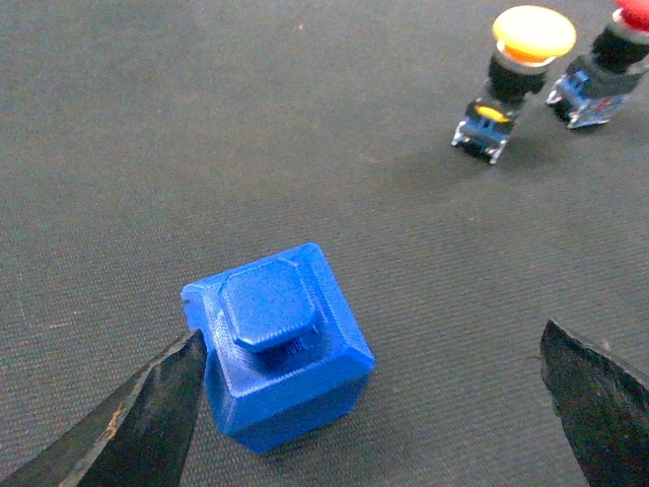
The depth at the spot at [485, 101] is 0.230 m.
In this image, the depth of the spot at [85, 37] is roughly 0.324 m.
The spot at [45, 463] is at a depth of 0.063 m.
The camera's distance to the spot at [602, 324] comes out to 0.202 m.
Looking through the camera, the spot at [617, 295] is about 0.211 m away.
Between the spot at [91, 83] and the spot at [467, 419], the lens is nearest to the spot at [467, 419].
